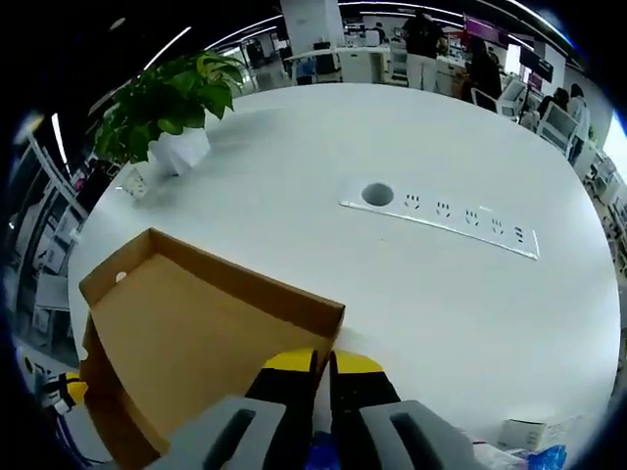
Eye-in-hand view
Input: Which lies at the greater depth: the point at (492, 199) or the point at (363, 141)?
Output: For the point at (492, 199) versus the point at (363, 141), the deeper object is the point at (363, 141).
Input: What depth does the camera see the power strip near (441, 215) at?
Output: The camera sees the power strip near (441, 215) at a depth of 0.225 m.
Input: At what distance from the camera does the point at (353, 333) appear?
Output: The range from the camera to the point at (353, 333) is 0.178 m.
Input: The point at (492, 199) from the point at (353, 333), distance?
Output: Measured in 3D, the distance from the point at (492, 199) to the point at (353, 333) is 0.279 m.
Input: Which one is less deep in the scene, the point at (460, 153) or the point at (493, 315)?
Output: Between the point at (460, 153) and the point at (493, 315), the lens is nearest to the point at (493, 315).
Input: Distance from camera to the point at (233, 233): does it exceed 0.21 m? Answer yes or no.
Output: yes
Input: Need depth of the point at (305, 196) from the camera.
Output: The range from the camera to the point at (305, 196) is 0.275 m.
